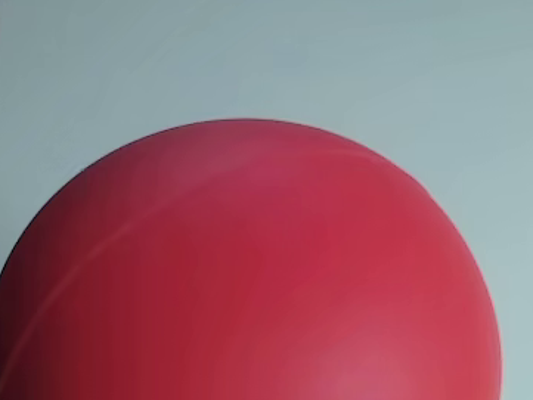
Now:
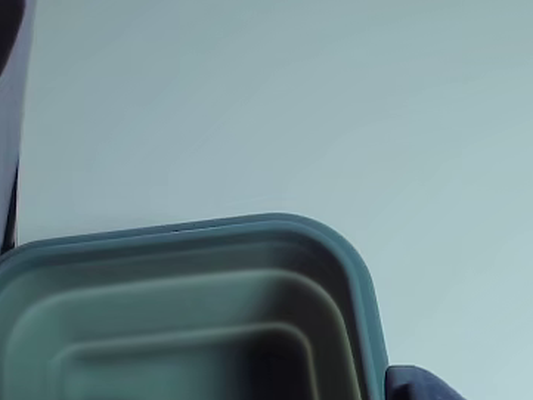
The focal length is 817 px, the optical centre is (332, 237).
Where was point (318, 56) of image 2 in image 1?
[302, 87]
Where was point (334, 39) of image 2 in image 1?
[320, 65]
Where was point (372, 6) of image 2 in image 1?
[363, 27]
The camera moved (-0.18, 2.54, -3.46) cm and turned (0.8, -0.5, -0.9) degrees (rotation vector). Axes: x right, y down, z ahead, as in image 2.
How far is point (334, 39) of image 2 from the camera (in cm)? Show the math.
Match in image 1: (320, 65)
Lens distortion: too large to triangulate
Depth ≈ 36.7 cm
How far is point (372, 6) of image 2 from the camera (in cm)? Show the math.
Match in image 1: (363, 27)
Lens distortion: too large to triangulate
Depth ≈ 37.9 cm
